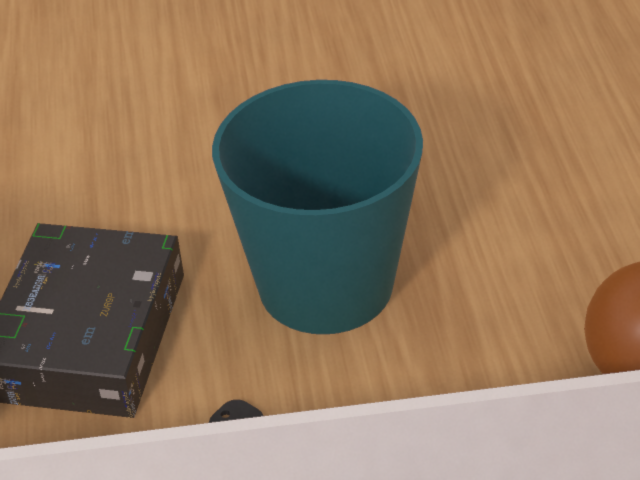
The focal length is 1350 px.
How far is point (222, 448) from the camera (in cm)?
47.1
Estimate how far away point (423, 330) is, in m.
0.596
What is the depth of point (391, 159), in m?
0.592
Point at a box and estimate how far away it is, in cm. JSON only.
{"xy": [86, 318], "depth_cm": 57.3}
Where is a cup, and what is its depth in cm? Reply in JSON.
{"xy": [320, 170], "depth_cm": 61.6}
